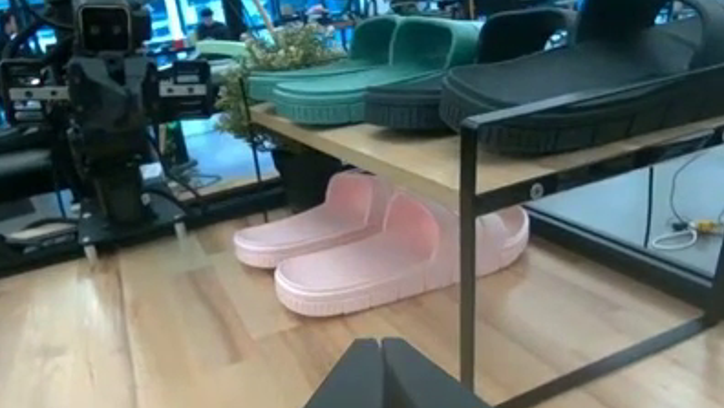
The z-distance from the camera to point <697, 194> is 2741 mm.
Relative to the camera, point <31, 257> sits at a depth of 667 mm.
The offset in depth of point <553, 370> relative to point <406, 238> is -164 mm.
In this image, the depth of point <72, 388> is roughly 418 mm.
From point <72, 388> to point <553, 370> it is 341 mm.
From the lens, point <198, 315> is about 508 mm away.
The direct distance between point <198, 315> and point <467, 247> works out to 301 mm.
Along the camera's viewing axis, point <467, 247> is 290 mm out.
